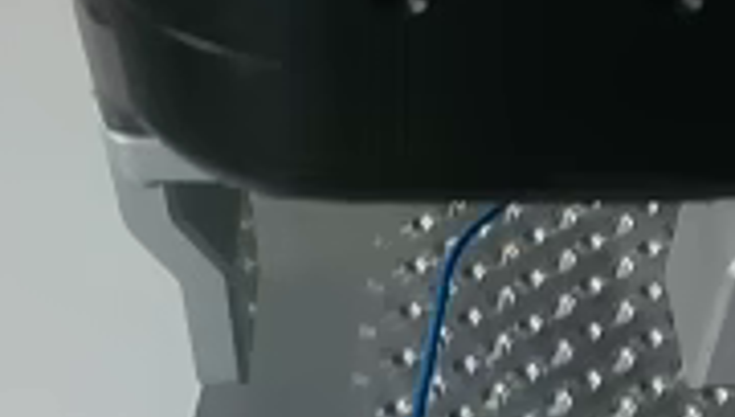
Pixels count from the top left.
[request] Point (157, 369) — depth?
[reply] About 41 cm.
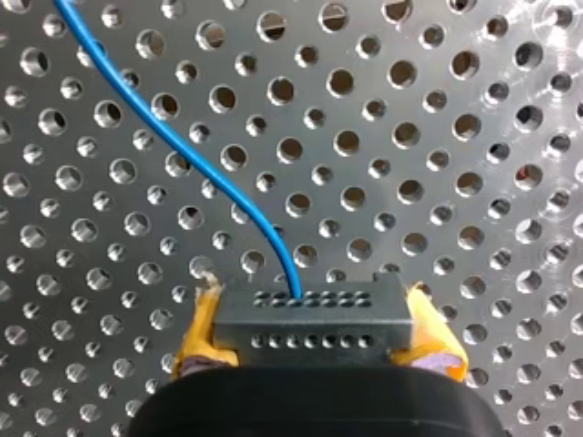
[request] Point (232, 350) — depth?
[reply] About 11 cm.
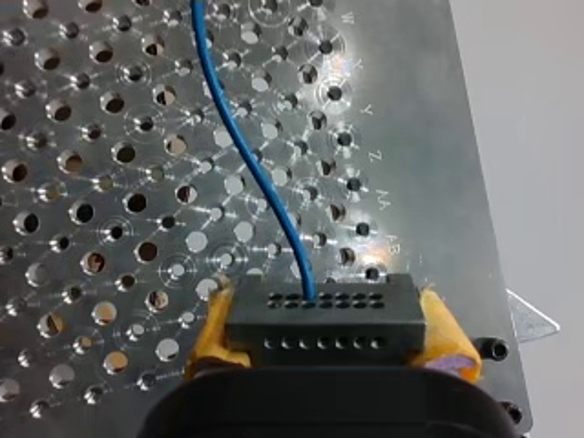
[request] Point (458, 143) — depth?
[reply] About 25 cm.
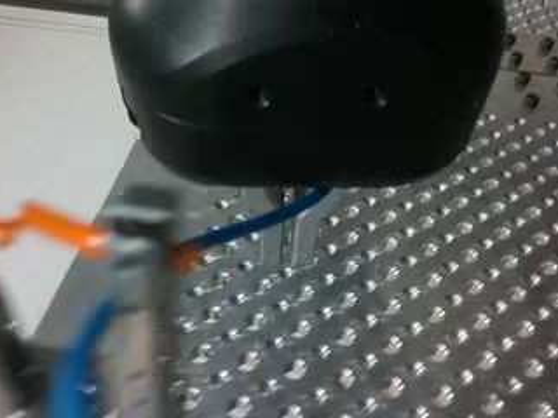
[request] Point (342, 307) — depth?
[reply] About 25 cm.
